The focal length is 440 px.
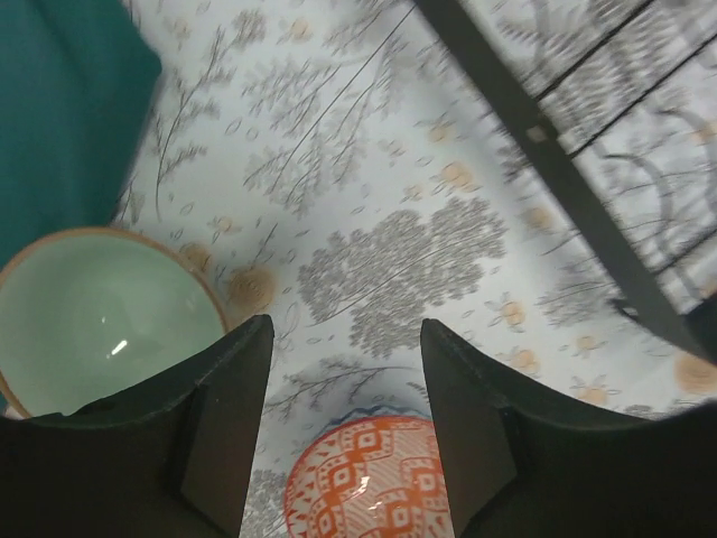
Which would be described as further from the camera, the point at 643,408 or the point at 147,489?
the point at 643,408

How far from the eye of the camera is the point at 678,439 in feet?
0.124

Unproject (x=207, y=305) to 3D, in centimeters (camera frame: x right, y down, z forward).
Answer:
(-6.9, 1.6, 21.4)

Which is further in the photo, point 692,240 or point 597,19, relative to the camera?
point 692,240

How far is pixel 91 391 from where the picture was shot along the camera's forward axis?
9.56 inches

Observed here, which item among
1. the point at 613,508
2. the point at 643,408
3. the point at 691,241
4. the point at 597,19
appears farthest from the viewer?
the point at 643,408

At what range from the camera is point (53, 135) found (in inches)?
8.35

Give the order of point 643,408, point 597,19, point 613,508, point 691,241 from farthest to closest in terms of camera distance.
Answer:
point 643,408 → point 691,241 → point 597,19 → point 613,508

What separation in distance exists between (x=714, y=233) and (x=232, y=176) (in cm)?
30.1

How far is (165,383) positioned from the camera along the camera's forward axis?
0.289 feet

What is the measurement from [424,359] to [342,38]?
18.8cm

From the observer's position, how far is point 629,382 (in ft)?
0.978

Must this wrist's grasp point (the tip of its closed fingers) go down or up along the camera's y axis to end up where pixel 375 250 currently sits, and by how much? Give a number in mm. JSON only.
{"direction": "up", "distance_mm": 32}

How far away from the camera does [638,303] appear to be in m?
0.240

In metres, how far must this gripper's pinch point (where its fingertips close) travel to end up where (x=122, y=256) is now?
0.132

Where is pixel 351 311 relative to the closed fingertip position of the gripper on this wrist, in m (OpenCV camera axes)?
(0.002, 0.006, 0.129)

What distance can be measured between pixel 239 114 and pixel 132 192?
0.078 m

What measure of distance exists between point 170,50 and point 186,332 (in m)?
0.158

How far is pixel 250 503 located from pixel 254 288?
15.9 centimetres

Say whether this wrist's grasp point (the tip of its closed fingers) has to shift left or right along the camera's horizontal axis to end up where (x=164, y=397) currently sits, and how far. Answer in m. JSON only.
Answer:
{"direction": "left", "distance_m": 0.033}

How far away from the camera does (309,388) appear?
0.291m

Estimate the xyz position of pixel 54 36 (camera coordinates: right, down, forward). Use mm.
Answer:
(-131, -105, 192)

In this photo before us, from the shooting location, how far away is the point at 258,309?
0.277m

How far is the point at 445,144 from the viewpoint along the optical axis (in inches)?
10.10

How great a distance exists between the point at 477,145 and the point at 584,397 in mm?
187

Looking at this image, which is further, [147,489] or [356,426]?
[356,426]

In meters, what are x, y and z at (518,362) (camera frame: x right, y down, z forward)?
(0.112, 0.060, 0.291)
